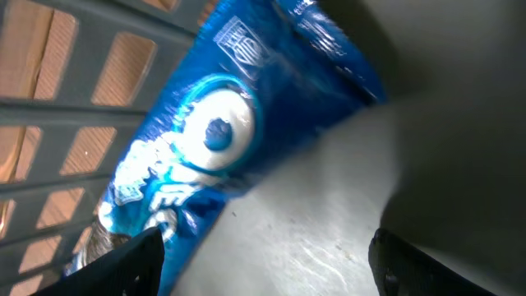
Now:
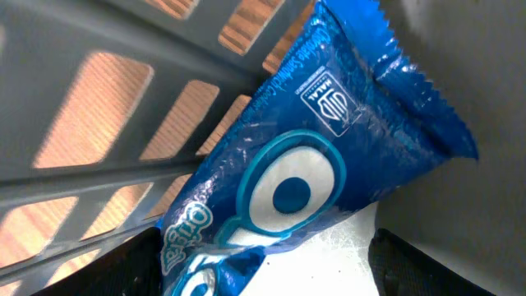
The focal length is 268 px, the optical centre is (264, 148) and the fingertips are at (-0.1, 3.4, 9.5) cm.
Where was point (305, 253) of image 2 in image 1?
[265, 202]
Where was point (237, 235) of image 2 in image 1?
[179, 172]
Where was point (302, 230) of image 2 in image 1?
[235, 170]
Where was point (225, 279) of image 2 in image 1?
[186, 220]
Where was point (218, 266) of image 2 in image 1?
[179, 209]
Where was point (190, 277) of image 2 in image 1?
[151, 214]
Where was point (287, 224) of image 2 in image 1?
[219, 163]
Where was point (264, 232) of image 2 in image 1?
[202, 170]
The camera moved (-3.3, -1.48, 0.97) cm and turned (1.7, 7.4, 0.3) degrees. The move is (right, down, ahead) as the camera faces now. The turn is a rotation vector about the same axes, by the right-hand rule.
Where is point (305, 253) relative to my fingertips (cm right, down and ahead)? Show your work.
In image 1: (265, 202)
Lens distortion: small
With the camera's turn undone = (265, 202) rotated by (-1.7, -7.4, -0.3) degrees = (230, 211)
Disparity in x = 230 − 305 = -75 px
Pixels from centre = 230 − 264 = -34 px
Depth = (focal length × move right − pixels from centre × move ahead) / disparity = (268 × (-3.3) − (-34) × 0.97) / (-75) = (-884.4 − (-32.98)) / (-75) = -851.42 / (-75) = 11.4 cm
Right of the camera = (x − centre x) × depth / focal length = (305 − 264) × 11.4 / 268 = 1.7 cm
Down from the camera = (y − centre y) × depth / focal length = (253 − 148) × 11.4 / 268 = 4.5 cm
From the fingertips = (right, down, depth) − fingertips = (1.7, 4.5, 11.4) − (-0.1, 3.4, 9.5) = (1.8, 1.1, 1.9) cm
Between the fingers? maybe
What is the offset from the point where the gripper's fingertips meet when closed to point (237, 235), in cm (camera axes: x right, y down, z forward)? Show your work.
In image 1: (179, 172)
Lens distortion: small
With the camera's turn undone = (179, 172) rotated by (-1.7, -7.4, -0.3) degrees = (139, 182)
Disparity in x = 139 − 237 = -98 px
Pixels from centre = 139 − 264 = -125 px
Depth = (focal length × move right − pixels from centre × move ahead) / disparity = (268 × (-3.3) − (-125) × 0.97) / (-98) = (-884.4 − (-121.25)) / (-98) = -763.15 / (-98) = 7.8 cm
Right of the camera = (x − centre x) × depth / focal length = (237 − 264) × 7.8 / 268 = -0.8 cm
Down from the camera = (y − centre y) × depth / focal length = (235 − 148) × 7.8 / 268 = 2.5 cm
From the fingertips = (right, down, depth) − fingertips = (-0.8, 2.5, 7.8) − (-0.1, 3.4, 9.5) = (-0.7, -0.9, -1.7) cm
Between the fingers? maybe
